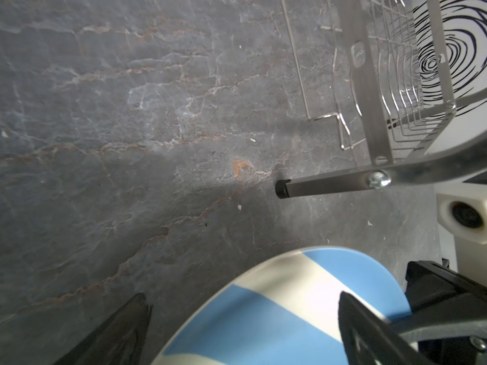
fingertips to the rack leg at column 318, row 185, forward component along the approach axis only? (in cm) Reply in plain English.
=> Measured along the approach axis, the fingertips are short of the rack leg at column 318, row 185 by 7.1 centimeters.
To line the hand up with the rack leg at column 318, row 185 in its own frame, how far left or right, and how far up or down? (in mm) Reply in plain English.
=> The sideways and vertical offset from the gripper's axis to the rack leg at column 318, row 185 is 55 millimeters to the right and 21 millimeters up.
